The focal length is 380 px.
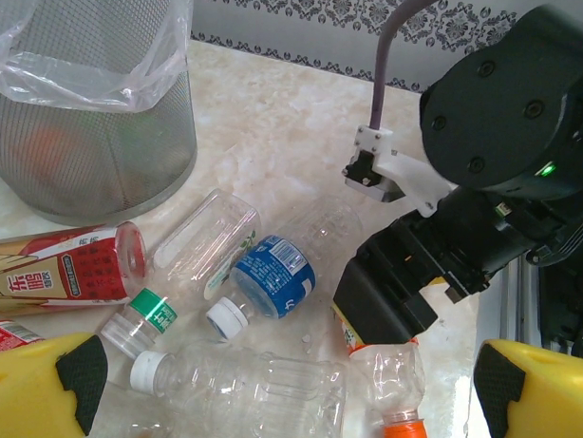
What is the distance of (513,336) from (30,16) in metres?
0.449

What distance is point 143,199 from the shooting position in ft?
1.312

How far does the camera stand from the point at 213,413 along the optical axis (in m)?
0.293

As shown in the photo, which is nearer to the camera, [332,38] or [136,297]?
[136,297]

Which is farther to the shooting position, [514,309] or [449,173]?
[514,309]

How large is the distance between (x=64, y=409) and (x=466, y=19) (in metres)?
0.643

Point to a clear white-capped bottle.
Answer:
(247,391)

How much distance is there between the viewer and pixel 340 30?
0.621m

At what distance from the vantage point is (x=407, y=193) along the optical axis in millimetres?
239

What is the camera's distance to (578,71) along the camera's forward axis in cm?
12.5

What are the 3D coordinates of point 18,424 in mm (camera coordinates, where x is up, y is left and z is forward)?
(-36, 48, 65)

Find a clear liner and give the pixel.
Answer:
[95,54]

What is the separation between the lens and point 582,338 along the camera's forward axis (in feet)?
1.101

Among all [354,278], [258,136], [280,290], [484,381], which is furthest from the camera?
[258,136]

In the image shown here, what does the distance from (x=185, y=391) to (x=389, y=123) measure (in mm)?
421

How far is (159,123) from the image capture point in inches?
13.88

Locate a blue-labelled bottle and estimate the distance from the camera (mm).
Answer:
(270, 277), 303 mm

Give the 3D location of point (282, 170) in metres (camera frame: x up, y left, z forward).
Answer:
(0.060, 0.011, 0.461)

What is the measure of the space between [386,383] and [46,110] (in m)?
0.335

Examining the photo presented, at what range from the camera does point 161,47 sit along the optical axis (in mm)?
284
